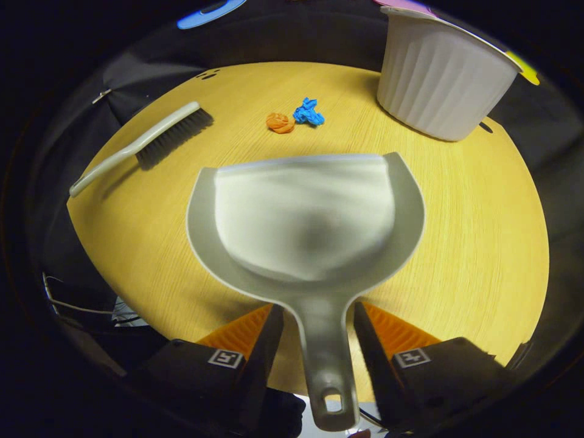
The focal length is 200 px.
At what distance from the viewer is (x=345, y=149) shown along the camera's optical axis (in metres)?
0.211

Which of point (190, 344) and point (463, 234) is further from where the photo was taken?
point (463, 234)

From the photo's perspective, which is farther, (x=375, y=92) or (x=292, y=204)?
(x=375, y=92)

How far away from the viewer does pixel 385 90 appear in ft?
0.685

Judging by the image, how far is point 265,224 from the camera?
0.173 meters

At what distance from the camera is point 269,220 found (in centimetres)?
17.4

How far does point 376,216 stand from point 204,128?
0.979 feet

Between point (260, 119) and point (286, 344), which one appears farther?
point (260, 119)

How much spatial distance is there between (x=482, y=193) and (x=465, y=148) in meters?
0.102

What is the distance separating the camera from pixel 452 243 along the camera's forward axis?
0.147m

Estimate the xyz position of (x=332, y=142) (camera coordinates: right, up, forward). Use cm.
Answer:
(4.7, 10.7, 21.8)

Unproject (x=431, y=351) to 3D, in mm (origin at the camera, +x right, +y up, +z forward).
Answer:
(63, -72, 53)

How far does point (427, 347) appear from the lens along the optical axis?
0.187 feet

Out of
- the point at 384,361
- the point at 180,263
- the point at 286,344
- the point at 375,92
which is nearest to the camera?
the point at 384,361

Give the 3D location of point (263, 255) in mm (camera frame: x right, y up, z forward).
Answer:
(-25, -36, 164)

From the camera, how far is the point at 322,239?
0.541 ft

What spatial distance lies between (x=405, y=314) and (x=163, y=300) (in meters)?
0.233

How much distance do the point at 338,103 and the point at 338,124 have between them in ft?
0.243

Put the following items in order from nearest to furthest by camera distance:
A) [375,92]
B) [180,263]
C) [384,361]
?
[384,361] < [180,263] < [375,92]

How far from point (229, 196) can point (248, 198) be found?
0.021 metres

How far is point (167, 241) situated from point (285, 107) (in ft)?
0.893

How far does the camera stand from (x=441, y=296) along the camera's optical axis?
12.7 centimetres

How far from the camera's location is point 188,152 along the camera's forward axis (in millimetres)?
241
